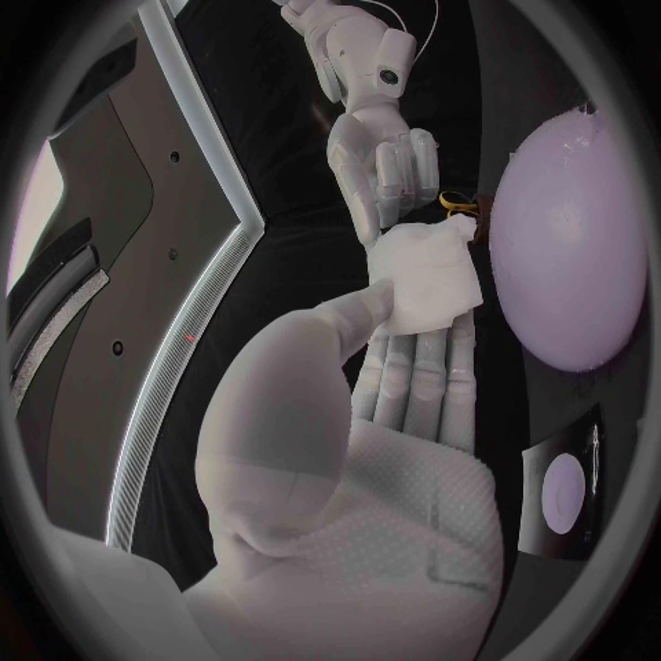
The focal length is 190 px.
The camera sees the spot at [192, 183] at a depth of thirty-five inches.
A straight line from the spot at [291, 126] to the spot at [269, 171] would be fourteen inches long.
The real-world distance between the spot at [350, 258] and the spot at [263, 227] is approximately thirty-eight inches.
